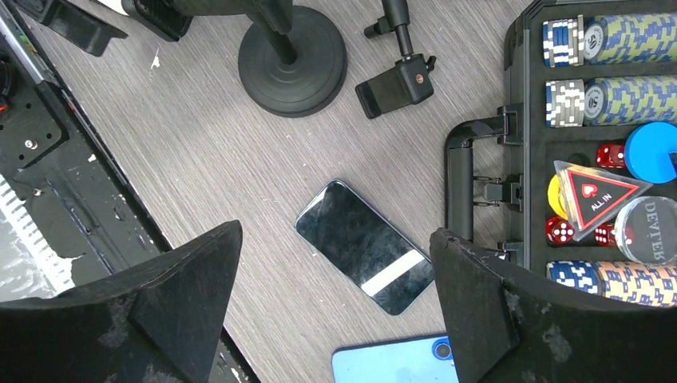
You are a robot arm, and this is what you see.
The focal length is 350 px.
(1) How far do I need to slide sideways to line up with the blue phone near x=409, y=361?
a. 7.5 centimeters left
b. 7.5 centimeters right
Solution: b. 7.5 centimeters right
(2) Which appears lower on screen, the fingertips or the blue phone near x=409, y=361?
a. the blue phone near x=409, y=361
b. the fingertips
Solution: a. the blue phone near x=409, y=361
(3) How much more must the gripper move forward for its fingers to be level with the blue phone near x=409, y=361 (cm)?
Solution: 1.0 centimeters
